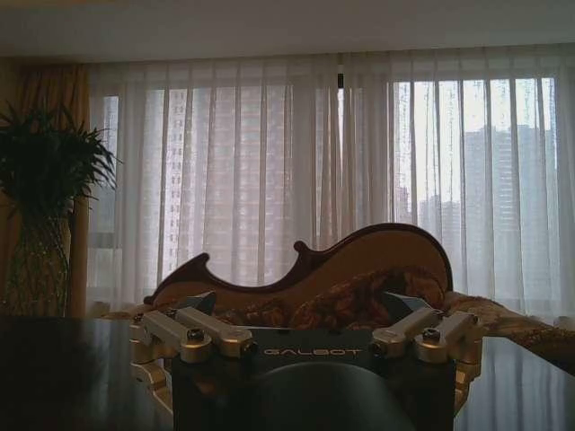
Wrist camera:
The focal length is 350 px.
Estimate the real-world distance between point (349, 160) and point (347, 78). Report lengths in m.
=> 0.63 meters
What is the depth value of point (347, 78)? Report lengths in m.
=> 2.63 meters
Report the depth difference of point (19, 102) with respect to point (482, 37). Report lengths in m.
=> 0.43 meters
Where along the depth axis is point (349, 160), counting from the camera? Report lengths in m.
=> 2.59 meters
